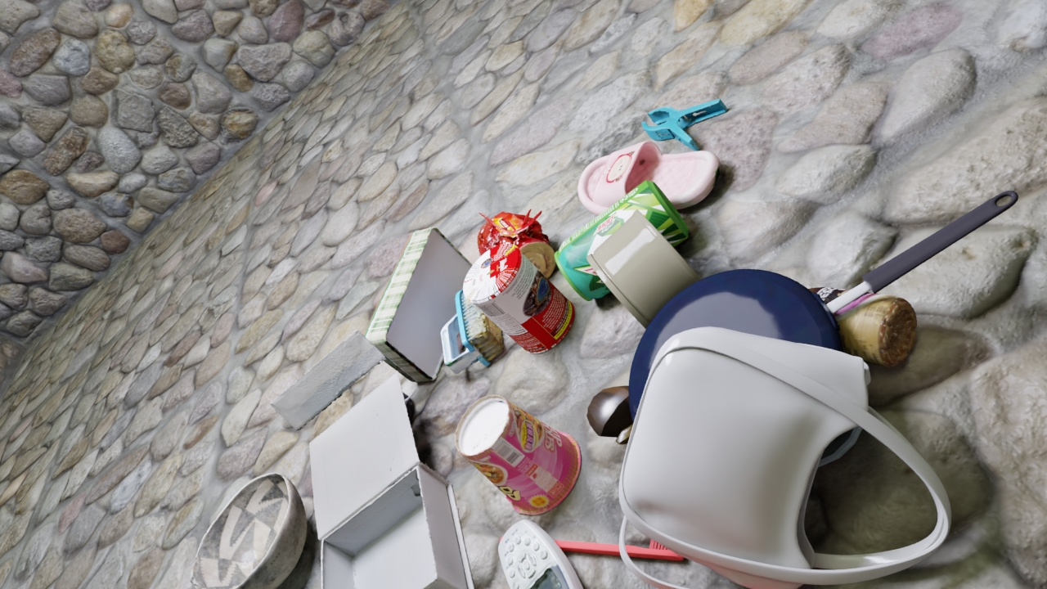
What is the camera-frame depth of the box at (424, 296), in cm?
106.8
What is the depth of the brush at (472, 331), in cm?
101.8
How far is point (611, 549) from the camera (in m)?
0.706
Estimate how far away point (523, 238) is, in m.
0.979
